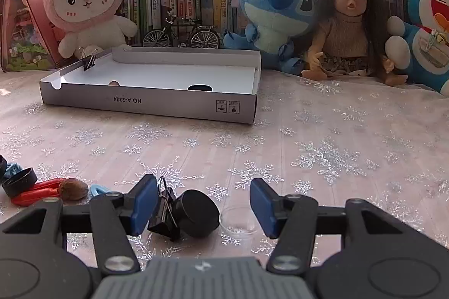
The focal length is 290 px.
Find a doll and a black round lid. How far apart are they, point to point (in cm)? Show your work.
Doll: at (347, 38), depth ≈ 47.0 cm
Black round lid: at (195, 212), depth ≈ 16.6 cm
Difference across the image ≈ 33.3 cm
Depth difference = 47.0 − 16.6 = 30.4 cm
Straight-line distance = √(difference across the image² + depth difference²) = √(33.3² + 30.4²) = 45.1 cm
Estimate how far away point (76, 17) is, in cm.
49.7
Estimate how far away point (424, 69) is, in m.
0.42
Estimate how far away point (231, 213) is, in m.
0.20
